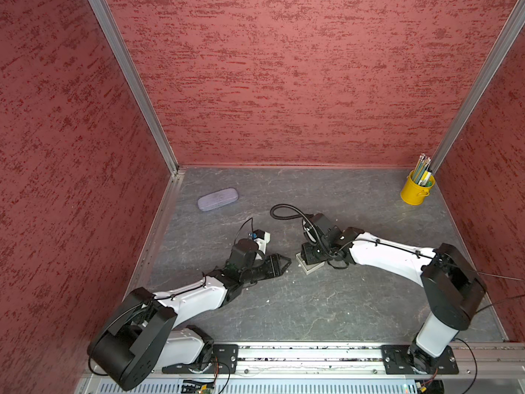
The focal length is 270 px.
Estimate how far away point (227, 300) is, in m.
0.650
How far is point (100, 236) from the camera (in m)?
0.792
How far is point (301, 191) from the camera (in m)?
1.151
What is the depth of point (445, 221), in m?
1.069
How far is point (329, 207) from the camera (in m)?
1.103
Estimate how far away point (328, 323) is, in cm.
82.1
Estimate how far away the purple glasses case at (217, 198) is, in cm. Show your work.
Real size ~ 17.1 cm
Edge pixels: (196, 205), (238, 191)
Apparent size = sqrt((238 - 196)**2 + (205 - 191)**2) = 44 px
Depth = focal length * real size / apparent size = 270 * 17.1 / 44 = 104.9 cm
